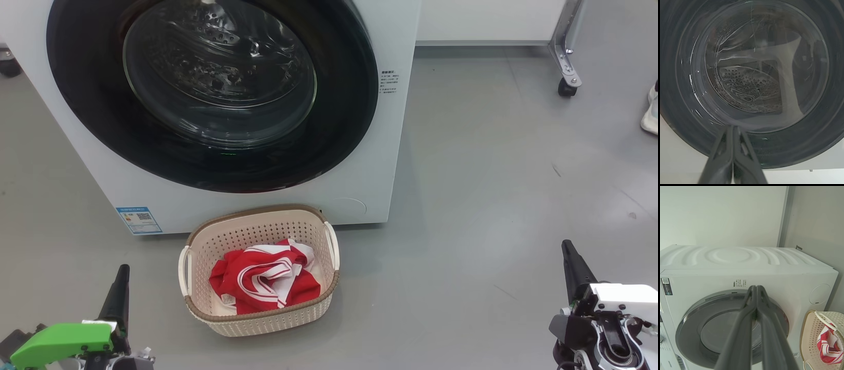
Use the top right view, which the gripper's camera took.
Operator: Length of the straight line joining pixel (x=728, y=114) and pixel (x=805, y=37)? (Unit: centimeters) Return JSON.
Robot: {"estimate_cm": 23.9}
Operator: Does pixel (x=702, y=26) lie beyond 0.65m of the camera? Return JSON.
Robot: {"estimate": false}
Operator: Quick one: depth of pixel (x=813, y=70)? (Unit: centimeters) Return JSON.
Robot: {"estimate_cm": 39.9}
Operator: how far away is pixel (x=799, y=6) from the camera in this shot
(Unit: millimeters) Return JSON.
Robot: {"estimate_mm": 366}
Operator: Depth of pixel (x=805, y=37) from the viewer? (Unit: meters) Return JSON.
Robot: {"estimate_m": 0.392}
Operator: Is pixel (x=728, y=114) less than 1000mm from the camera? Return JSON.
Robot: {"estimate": true}
